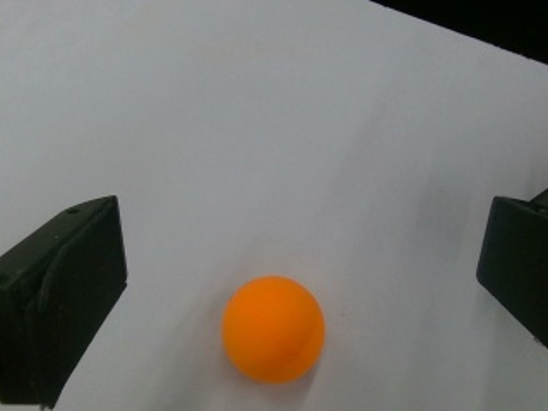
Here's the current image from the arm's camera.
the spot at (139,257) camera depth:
17.3 cm
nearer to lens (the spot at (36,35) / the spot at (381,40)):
the spot at (36,35)
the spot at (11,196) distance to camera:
18.0 cm
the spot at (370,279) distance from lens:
18.5 cm
